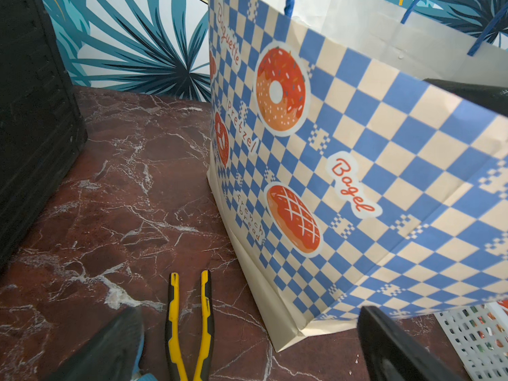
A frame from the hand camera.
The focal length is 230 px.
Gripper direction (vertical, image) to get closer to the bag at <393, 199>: up.
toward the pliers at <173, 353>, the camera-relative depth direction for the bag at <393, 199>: farther
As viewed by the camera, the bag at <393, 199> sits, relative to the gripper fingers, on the right.
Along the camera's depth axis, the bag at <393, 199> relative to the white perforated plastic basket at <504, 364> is closer.
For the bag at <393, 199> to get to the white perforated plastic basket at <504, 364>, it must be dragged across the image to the right.
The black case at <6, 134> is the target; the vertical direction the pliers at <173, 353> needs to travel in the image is up.
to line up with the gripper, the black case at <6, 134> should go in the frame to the right.
